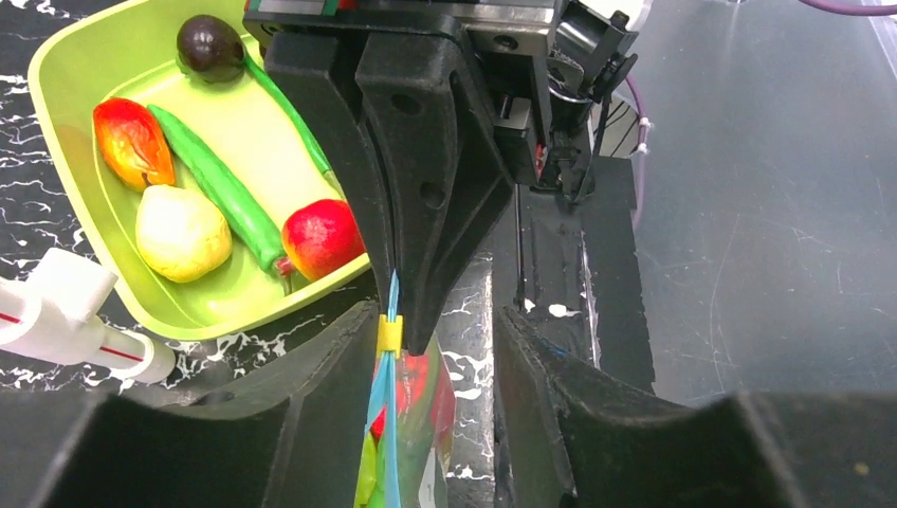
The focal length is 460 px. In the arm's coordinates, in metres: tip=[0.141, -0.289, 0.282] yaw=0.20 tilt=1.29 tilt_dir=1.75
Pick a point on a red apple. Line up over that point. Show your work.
Red apple: pixel (318, 233)
Where the gripper would land: (428, 332)
Error right in the picture ~ -0.081 m
Error up in the picture ~ 0.125 m
Picture right, in the arm's axes = (cos(yaw), sin(yaw)) = (cos(0.20), sin(0.20)) = (0.980, 0.199)
Picture up, in the arm's axes = (-sin(yaw), cos(yaw)) = (-0.199, 0.980)
Move = error right * picture right + error up * picture up = -0.081 * (0.980, 0.199) + 0.125 * (-0.199, 0.980) = (-0.104, 0.106) m
Goal = tip + move = (0.141, -0.289) + (-0.104, 0.106) = (0.037, -0.183) m
Length of the move = sqrt((-0.104)**2 + 0.106**2) = 0.148 m
Lined up already (within 0.02 m)? 0.148 >= 0.02, so no
